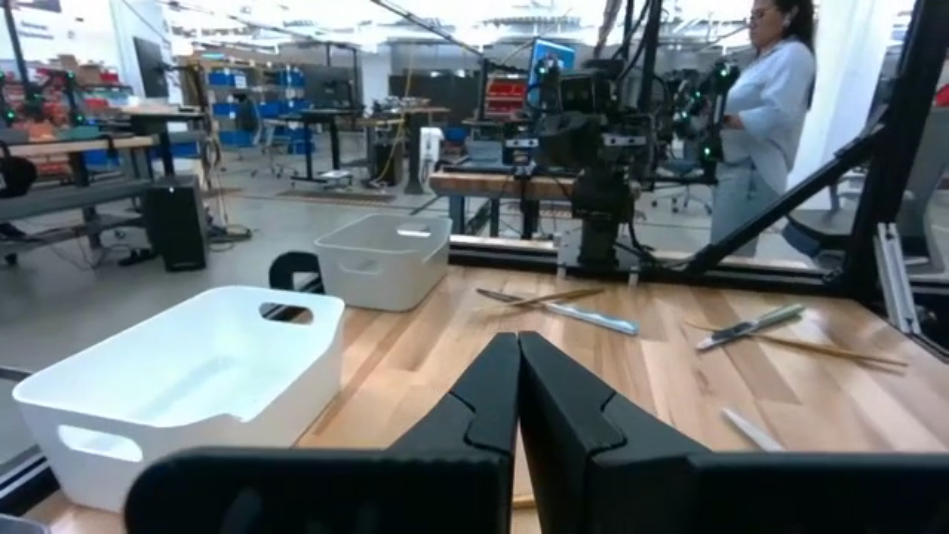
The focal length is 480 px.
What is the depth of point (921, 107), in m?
0.588
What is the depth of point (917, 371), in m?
0.493
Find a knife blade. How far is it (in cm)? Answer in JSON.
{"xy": [789, 312], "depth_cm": 61.9}
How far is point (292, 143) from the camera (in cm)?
563.0
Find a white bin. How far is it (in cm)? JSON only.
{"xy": [383, 254], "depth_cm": 59.5}
